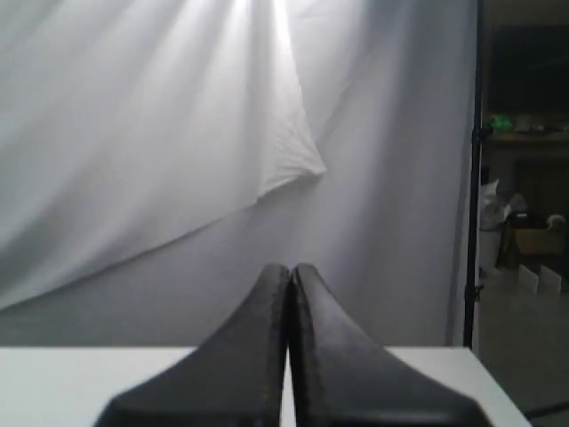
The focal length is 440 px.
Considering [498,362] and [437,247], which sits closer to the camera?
[437,247]

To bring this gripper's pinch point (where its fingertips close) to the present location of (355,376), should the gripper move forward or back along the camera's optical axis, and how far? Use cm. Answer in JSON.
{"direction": "back", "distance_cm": 5.6}

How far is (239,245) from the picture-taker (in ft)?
4.032

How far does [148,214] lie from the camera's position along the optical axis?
3.933ft

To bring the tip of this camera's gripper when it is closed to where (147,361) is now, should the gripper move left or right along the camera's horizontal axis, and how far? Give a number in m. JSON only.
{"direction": "left", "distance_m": 0.217}

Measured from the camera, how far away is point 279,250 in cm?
123.7

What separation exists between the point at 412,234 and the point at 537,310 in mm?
1789

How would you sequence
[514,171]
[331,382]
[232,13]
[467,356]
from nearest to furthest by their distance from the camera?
[331,382] < [467,356] < [232,13] < [514,171]

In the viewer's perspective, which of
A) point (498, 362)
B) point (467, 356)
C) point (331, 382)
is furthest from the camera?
point (498, 362)

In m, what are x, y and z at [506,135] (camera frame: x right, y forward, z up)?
(1.657, 3.289, 0.442)

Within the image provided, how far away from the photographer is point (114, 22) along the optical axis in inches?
44.60

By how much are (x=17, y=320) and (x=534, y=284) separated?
2.872 meters

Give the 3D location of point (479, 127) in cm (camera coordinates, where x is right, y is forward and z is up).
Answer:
(51.7, 116.3, 17.8)

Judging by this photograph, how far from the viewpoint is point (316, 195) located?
1221 millimetres

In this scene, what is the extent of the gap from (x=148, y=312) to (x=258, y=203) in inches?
17.36

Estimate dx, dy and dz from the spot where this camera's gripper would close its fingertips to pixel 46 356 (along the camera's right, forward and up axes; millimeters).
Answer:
(-385, 597, -227)

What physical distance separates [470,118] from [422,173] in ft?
0.614

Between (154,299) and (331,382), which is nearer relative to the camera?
(331,382)

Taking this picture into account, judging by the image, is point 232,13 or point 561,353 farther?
point 561,353

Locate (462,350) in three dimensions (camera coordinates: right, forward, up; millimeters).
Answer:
(290, 715, -250)

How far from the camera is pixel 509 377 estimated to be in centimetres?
187.0

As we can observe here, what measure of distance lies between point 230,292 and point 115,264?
328 millimetres

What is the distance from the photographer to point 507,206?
11.527ft

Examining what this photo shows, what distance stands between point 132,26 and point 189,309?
30.55 inches

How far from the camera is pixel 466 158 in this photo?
1190mm

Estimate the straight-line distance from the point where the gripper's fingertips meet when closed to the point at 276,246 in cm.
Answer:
112.1

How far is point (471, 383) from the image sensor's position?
0.623 meters
